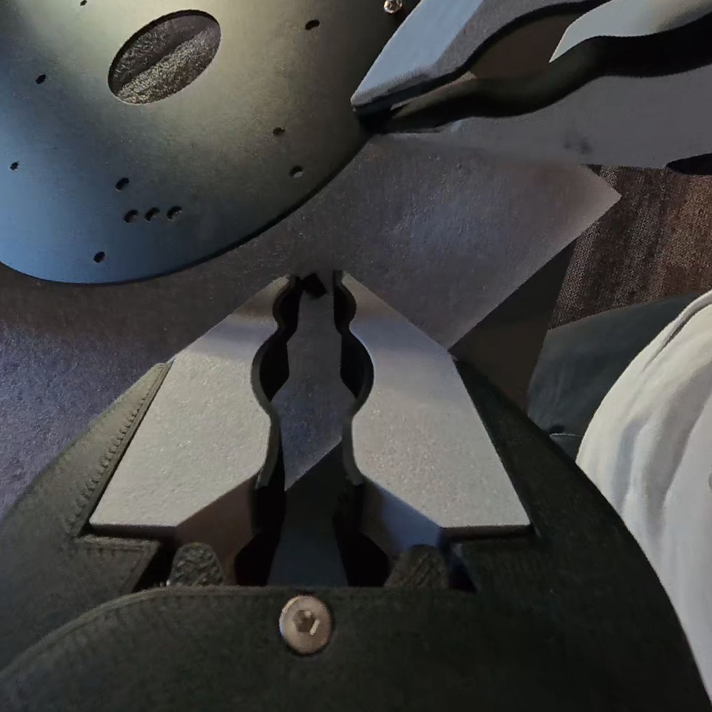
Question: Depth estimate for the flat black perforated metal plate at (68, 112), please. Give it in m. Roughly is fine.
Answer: 0.13

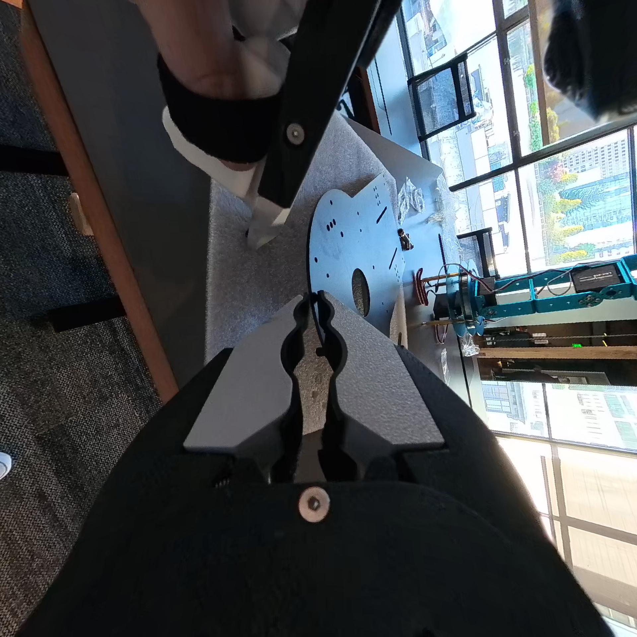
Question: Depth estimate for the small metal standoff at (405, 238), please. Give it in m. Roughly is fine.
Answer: 0.39

